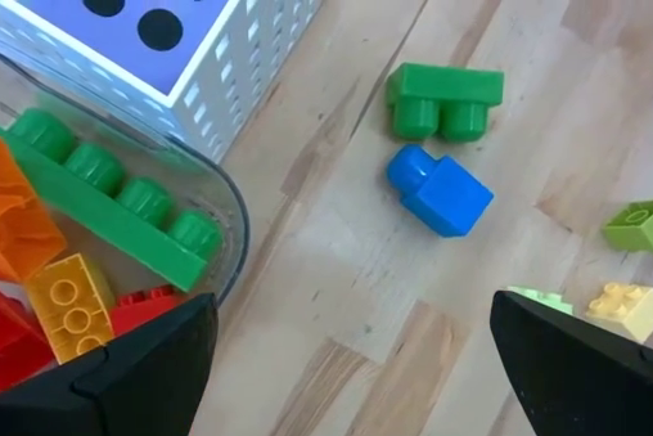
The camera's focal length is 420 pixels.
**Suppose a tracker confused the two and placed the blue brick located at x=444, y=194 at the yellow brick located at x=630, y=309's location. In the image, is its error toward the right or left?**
Right

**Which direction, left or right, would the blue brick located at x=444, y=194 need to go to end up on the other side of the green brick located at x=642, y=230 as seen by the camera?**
Right

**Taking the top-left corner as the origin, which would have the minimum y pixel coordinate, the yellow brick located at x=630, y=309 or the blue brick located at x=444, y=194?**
The blue brick

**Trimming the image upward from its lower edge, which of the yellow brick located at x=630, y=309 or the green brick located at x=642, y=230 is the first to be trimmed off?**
The yellow brick

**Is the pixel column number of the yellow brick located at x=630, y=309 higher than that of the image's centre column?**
Yes

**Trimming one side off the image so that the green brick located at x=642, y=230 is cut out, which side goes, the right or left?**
Right

